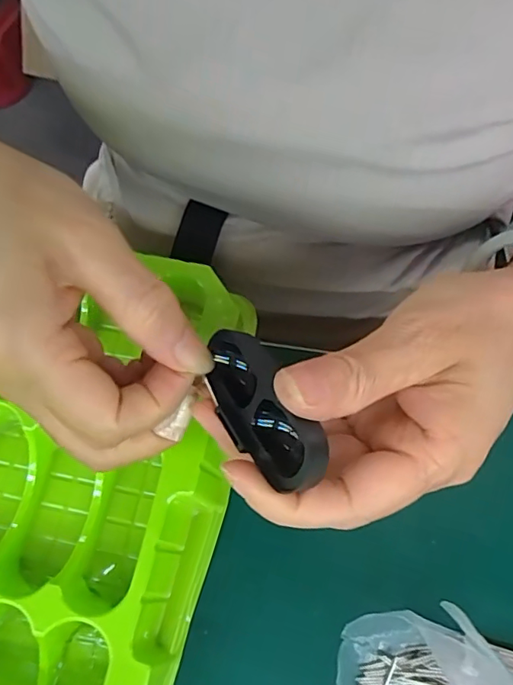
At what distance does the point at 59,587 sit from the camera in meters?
0.196

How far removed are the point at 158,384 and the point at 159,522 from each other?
0.195 ft

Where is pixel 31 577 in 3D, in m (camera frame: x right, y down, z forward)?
(-0.094, 0.099, 0.213)

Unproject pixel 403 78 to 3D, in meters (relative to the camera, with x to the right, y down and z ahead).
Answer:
(0.052, -0.091, 0.203)

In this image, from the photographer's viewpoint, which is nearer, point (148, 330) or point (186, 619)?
point (148, 330)

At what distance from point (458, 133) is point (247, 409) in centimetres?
12.9

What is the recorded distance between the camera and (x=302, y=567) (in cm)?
22.4

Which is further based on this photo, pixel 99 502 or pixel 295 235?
pixel 295 235

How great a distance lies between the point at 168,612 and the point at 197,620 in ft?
0.043

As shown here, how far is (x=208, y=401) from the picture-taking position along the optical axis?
0.180 m

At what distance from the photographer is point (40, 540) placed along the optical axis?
0.731ft

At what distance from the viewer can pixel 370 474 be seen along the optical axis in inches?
6.23

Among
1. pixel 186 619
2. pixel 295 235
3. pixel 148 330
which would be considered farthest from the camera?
pixel 295 235

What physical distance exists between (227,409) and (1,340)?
70 millimetres

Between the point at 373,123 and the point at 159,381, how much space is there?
0.128 meters

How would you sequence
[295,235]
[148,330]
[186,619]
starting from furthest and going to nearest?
[295,235]
[186,619]
[148,330]

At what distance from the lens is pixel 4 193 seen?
0.553 feet

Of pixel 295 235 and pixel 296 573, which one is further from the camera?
pixel 295 235

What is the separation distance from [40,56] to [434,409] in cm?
98.2

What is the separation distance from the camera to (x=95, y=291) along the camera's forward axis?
6.74 inches

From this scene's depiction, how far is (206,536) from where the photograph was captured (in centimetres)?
21.8

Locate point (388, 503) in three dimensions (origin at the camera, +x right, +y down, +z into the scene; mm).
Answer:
(40, 49, 155)

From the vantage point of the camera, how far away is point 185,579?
0.211 m
